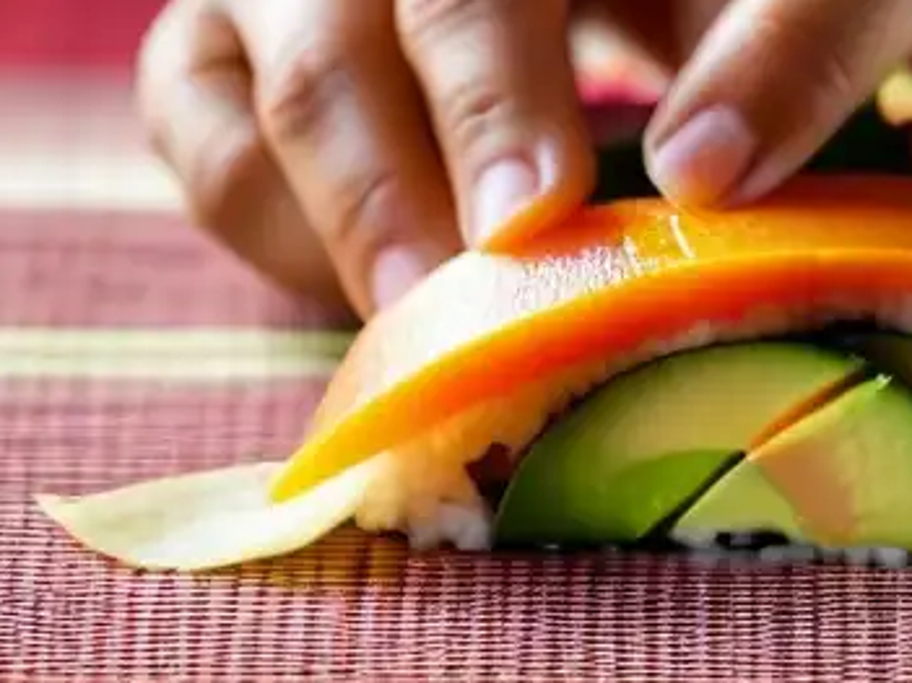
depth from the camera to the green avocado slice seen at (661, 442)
58.9cm.

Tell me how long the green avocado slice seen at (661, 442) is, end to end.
4.4cm.

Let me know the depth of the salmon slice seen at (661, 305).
57.9cm.

